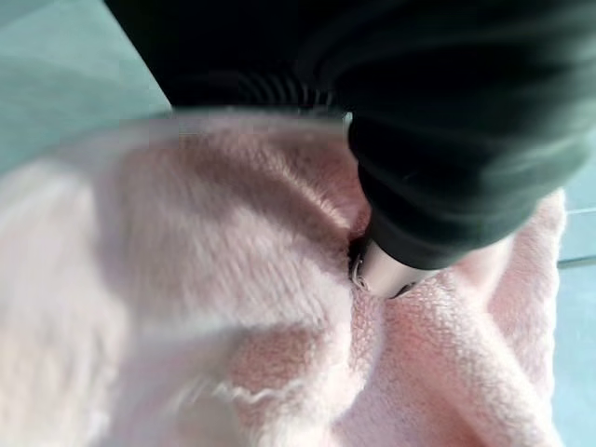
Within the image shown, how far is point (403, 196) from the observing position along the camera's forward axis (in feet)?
0.197

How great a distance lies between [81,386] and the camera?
115mm

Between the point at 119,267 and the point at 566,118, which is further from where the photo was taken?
the point at 119,267

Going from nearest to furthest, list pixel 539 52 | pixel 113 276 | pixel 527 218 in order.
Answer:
pixel 539 52 < pixel 527 218 < pixel 113 276

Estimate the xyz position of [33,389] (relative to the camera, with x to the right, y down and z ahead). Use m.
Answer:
(-0.105, 0.057, 0.112)

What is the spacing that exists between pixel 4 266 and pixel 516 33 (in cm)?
15.9

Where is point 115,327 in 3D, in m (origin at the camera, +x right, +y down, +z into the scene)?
(-0.075, 0.034, 0.115)

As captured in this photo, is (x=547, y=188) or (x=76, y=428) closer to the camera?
(x=547, y=188)

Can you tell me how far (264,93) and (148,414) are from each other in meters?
0.127

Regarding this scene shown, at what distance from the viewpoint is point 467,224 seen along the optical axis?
58 mm

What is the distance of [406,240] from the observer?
0.229 feet

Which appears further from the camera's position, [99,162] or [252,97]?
[99,162]

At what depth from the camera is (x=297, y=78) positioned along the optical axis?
6.2 cm

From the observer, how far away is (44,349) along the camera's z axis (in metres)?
0.113

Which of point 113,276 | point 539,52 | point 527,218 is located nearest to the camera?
point 539,52

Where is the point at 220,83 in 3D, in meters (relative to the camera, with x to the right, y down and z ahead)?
(-0.022, -0.042, 0.078)

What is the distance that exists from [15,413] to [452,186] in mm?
169

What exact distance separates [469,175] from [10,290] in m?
0.154

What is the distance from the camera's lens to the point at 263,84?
7.5cm

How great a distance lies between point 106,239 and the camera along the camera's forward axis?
10.8 cm

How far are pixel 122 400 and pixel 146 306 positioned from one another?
0.141 feet

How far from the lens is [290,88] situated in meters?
0.074

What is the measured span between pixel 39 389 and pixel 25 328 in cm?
2.5
